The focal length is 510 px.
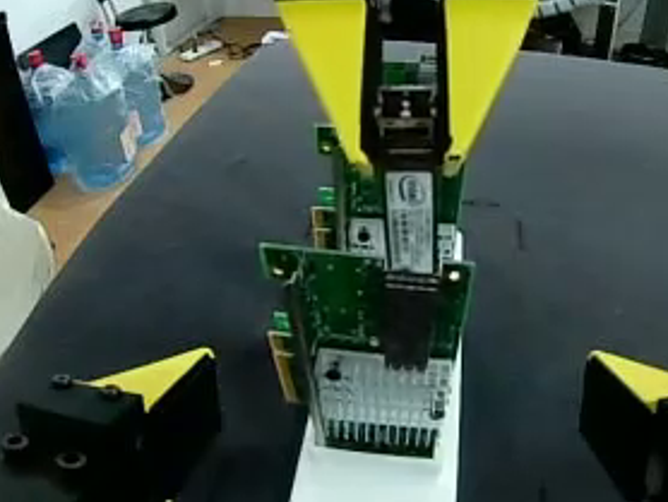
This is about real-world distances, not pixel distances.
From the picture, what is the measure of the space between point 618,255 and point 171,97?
2.372 metres

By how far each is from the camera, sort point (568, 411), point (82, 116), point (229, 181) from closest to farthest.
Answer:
point (568, 411), point (229, 181), point (82, 116)

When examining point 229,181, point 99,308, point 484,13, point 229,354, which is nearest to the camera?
point 484,13

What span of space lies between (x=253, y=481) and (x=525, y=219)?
280 mm

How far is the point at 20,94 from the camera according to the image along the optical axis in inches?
60.92

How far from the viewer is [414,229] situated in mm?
127

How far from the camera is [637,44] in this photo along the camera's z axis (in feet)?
6.982

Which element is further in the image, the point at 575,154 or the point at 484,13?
the point at 575,154

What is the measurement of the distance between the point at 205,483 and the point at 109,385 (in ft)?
0.622

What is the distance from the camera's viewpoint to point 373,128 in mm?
117

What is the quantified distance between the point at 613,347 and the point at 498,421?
96 millimetres

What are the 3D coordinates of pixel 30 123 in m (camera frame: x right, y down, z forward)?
(-1.173, -0.428, 1.631)

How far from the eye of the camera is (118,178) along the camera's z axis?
1.809 m

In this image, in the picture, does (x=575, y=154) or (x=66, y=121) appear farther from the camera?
(x=66, y=121)

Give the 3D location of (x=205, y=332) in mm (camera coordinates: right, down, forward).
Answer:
(-84, 54, 321)

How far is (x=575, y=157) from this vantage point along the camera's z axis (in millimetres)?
444

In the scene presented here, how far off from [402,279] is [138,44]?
203.6 cm

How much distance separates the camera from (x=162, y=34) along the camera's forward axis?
274.8cm

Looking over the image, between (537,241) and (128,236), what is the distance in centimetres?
32.4

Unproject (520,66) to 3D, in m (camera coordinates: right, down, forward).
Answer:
(0.249, -0.247, 0.615)

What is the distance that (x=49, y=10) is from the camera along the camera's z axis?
6.335 ft

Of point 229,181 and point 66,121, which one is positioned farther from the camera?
point 66,121

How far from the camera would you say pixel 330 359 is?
0.582 feet
